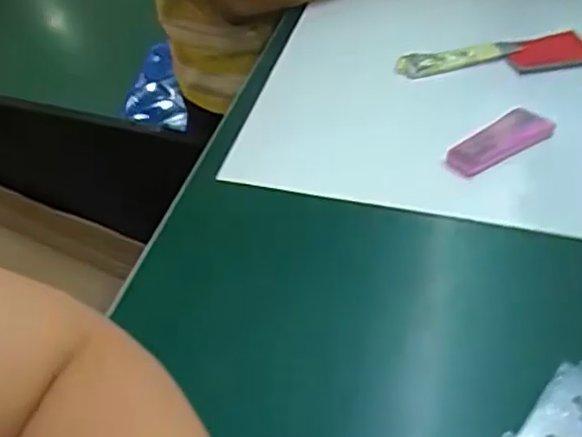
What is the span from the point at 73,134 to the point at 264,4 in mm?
249

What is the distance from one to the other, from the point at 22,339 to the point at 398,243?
27.1 centimetres

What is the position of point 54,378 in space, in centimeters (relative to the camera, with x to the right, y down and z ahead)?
(-9.2, 6.2, 25.2)

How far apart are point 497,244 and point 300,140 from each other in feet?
0.862

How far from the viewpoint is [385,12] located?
2.392 ft

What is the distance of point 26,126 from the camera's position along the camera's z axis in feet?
2.412

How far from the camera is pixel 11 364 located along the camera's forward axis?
0.814 feet

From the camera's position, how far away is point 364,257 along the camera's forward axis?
47.1 centimetres

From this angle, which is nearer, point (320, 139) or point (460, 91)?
point (460, 91)

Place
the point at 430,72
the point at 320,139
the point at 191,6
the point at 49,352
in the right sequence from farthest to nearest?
the point at 191,6, the point at 320,139, the point at 430,72, the point at 49,352

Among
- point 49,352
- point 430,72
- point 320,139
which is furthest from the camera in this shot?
point 320,139

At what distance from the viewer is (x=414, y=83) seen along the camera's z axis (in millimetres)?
572

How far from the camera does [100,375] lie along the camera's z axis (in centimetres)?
25.6

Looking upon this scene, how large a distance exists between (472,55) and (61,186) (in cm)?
49.4

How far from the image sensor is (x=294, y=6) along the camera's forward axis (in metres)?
0.651

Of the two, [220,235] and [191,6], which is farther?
[191,6]

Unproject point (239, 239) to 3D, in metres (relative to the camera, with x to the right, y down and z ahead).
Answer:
(-0.039, 0.016, 0.489)

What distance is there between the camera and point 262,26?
686 mm

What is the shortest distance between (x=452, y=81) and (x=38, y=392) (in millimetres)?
434

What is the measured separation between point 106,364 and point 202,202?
0.232 m

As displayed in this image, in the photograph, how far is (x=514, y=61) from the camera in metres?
0.567

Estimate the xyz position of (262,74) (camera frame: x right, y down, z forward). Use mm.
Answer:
(-23, -116, 537)
